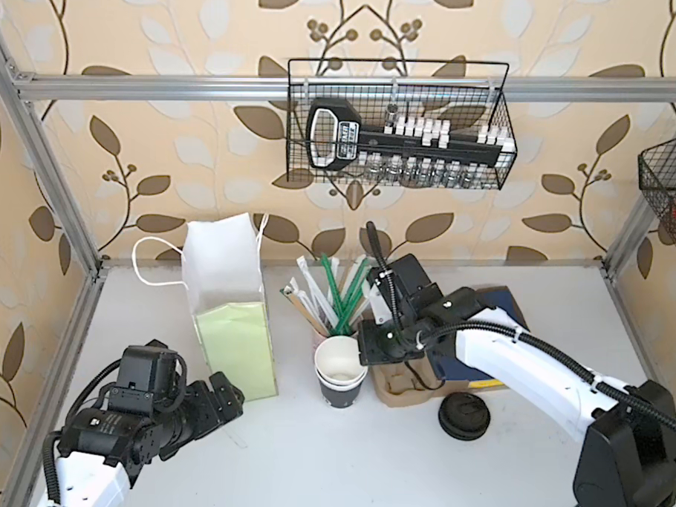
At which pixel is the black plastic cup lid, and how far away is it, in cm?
(463, 416), 96.3 cm
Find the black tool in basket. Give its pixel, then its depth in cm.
(336, 140), 86.1 cm
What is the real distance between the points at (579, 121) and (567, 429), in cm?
68.9
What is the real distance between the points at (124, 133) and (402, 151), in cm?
53.3
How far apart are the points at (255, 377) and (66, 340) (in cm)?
46.3
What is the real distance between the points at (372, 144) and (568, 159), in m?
0.444
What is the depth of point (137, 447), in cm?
54.6
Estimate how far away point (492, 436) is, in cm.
96.2
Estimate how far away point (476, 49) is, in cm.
90.0
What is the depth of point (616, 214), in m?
1.162
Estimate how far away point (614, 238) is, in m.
1.202
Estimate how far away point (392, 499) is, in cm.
88.9
